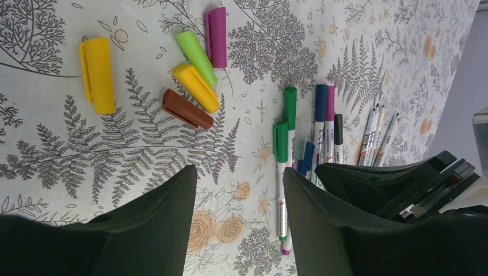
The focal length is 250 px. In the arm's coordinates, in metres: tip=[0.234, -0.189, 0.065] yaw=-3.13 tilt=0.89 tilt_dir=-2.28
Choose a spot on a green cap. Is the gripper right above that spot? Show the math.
Green cap: pixel (189, 42)
Where the gripper would land: (194, 149)
Error right in the picture ≈ -0.006 m
Error up in the picture ≈ 0.078 m
Picture right, in the arm's axes = (cos(yaw), sin(yaw)) = (cos(-3.13), sin(-3.13)) = (-1.000, -0.012)
Picture up, in the arm's axes = (-sin(yaw), cos(yaw)) = (0.012, -1.000)
Move = error right * picture right + error up * picture up = -0.006 * (-1.000, -0.012) + 0.078 * (0.012, -1.000) = (0.007, -0.078) m
Goal = tip + move = (0.234, -0.189) + (0.007, -0.078) = (0.241, -0.267) m
Distance to move = sqrt(0.007^2 + (-0.078)^2) = 0.078 m
Lined up (within 0.02 m)? 0.078 >= 0.02, so no
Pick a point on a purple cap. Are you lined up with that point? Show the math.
Purple cap: pixel (216, 30)
Where the gripper would land: (194, 149)
Error right in the picture ≈ 0.016 m
Error up in the picture ≈ 0.088 m
Picture right, in the arm's axes = (cos(yaw), sin(yaw)) = (cos(-3.13), sin(-3.13)) = (-1.000, -0.012)
Picture up, in the arm's axes = (-sin(yaw), cos(yaw)) = (0.012, -1.000)
Move = error right * picture right + error up * picture up = 0.016 * (-1.000, -0.012) + 0.088 * (0.012, -1.000) = (-0.015, -0.088) m
Goal = tip + move = (0.234, -0.189) + (-0.015, -0.088) = (0.219, -0.277) m
Distance to move = sqrt((-0.015)^2 + (-0.088)^2) = 0.089 m
Lined up (within 0.02 m)? 0.089 >= 0.02, so no
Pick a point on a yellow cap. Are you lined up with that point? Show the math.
Yellow cap: pixel (95, 47)
Where the gripper would land: (194, 149)
Error right in the picture ≈ -0.061 m
Error up in the picture ≈ 0.071 m
Picture right, in the arm's axes = (cos(yaw), sin(yaw)) = (cos(-3.13), sin(-3.13)) = (-1.000, -0.012)
Picture up, in the arm's axes = (-sin(yaw), cos(yaw)) = (0.012, -1.000)
Move = error right * picture right + error up * picture up = -0.061 * (-1.000, -0.012) + 0.071 * (0.012, -1.000) = (0.062, -0.070) m
Goal = tip + move = (0.234, -0.189) + (0.062, -0.070) = (0.296, -0.259) m
Distance to move = sqrt(0.062^2 + (-0.070)^2) = 0.094 m
Lined up (within 0.02 m)? 0.094 >= 0.02, so no
